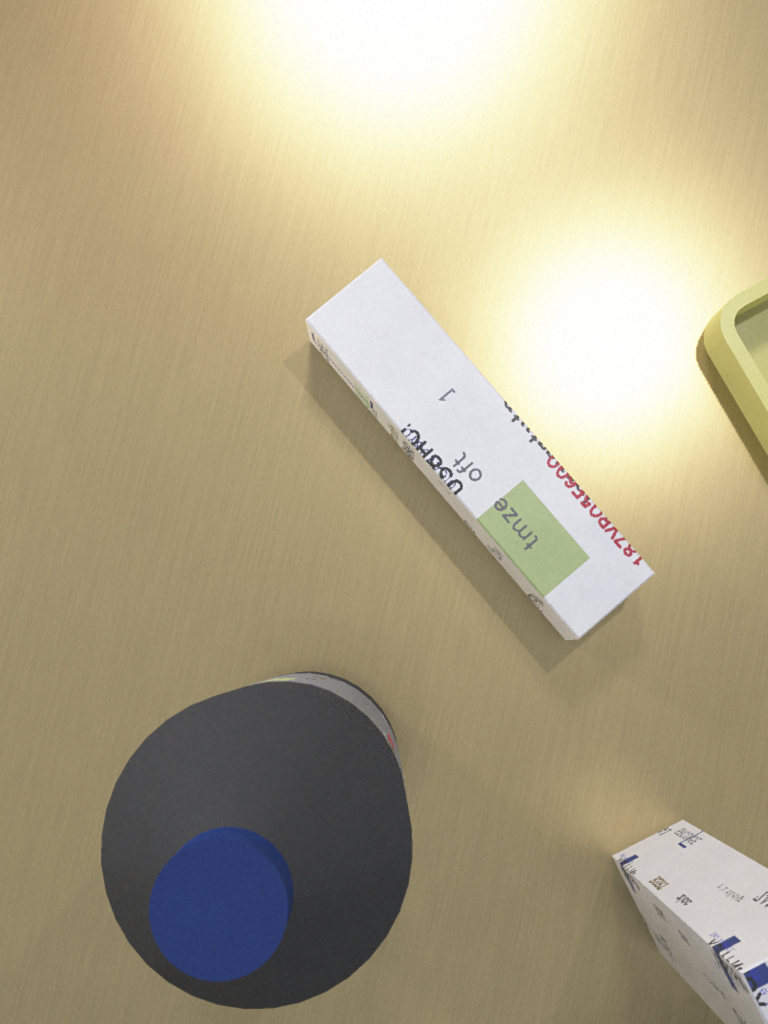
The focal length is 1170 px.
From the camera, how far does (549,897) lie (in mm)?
555

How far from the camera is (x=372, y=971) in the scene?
551 mm

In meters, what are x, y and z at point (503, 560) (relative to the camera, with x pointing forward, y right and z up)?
(0.554, 0.057, -0.023)

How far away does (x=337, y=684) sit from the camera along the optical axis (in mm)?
479

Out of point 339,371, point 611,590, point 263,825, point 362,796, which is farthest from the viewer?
point 339,371

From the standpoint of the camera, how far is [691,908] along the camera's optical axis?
0.433m

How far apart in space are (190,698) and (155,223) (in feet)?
0.781

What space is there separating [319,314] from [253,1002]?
12.59 inches

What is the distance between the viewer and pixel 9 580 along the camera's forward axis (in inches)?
22.47

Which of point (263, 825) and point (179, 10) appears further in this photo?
point (179, 10)

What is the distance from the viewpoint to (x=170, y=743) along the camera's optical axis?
32.1cm

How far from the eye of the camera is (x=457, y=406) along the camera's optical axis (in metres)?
0.541

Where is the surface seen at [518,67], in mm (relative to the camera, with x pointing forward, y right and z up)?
(601, 69, 228)

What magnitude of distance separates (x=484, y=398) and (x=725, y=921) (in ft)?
0.813

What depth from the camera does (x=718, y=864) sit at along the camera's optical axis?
1.535ft

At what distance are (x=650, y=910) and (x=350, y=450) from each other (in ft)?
0.828

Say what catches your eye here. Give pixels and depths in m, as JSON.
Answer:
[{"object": "box", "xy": [477, 451], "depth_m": 0.538}]

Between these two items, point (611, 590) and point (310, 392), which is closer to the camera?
point (611, 590)
